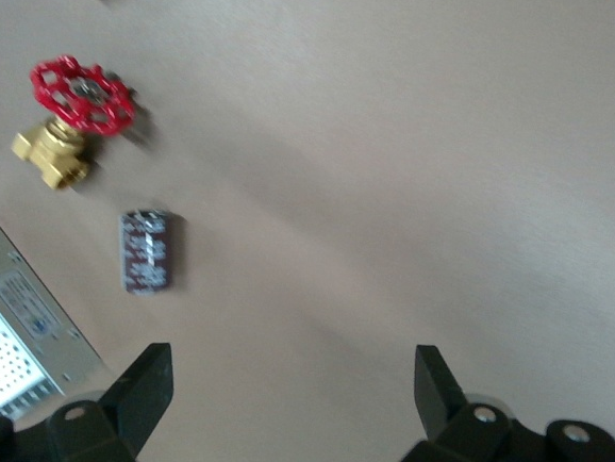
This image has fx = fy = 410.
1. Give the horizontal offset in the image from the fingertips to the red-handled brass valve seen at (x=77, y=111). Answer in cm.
11.5 centimetres left or so.
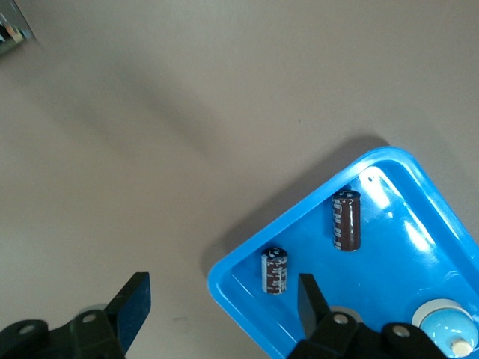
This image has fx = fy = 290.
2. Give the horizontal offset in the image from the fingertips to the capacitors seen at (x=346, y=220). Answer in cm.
12.0 centimetres right or so.
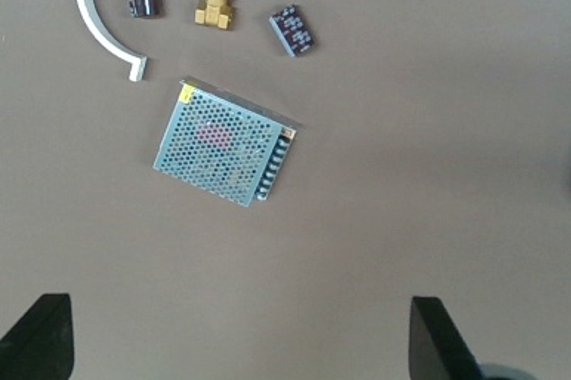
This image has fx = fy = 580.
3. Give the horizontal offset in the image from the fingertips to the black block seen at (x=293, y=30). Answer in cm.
2.6 centimetres right or so.
